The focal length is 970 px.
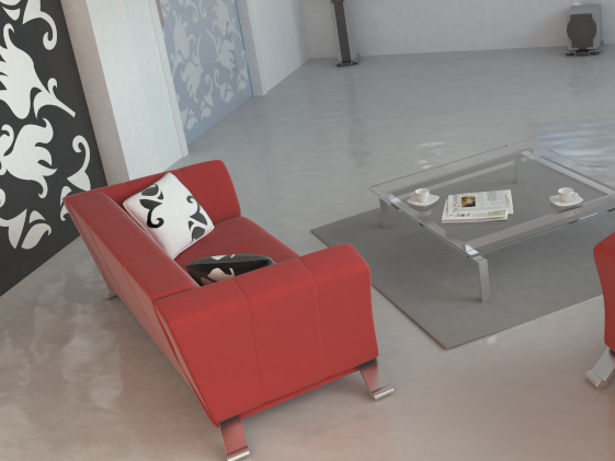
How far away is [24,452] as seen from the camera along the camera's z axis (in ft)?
14.3

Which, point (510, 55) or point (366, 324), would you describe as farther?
point (510, 55)

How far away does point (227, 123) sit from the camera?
8389mm

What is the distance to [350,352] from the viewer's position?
4315 mm

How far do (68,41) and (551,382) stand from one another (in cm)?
392

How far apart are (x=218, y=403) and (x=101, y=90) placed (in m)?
3.12

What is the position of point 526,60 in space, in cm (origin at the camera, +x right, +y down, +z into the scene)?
(195, -151, 867)

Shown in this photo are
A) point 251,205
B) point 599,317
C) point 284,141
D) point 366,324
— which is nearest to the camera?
point 366,324

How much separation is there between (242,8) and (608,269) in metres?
5.49

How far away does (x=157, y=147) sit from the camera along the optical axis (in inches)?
292

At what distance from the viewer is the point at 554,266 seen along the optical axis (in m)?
5.17

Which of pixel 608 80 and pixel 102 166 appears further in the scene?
pixel 608 80

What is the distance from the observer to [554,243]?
17.7ft

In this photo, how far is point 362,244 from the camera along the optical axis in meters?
5.76

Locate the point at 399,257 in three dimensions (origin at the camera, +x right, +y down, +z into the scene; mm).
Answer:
(521, 155, 5535)

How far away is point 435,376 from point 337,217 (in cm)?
196

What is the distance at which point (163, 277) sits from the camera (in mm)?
4091

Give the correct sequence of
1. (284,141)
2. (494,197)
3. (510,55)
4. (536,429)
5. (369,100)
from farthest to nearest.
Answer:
(510,55)
(369,100)
(284,141)
(494,197)
(536,429)

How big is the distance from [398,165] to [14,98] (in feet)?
8.64

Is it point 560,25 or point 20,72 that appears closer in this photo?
point 20,72

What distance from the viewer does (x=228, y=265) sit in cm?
421

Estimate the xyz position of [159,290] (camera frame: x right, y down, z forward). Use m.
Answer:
(-0.61, 0.25, 3.98)

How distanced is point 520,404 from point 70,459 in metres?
1.96
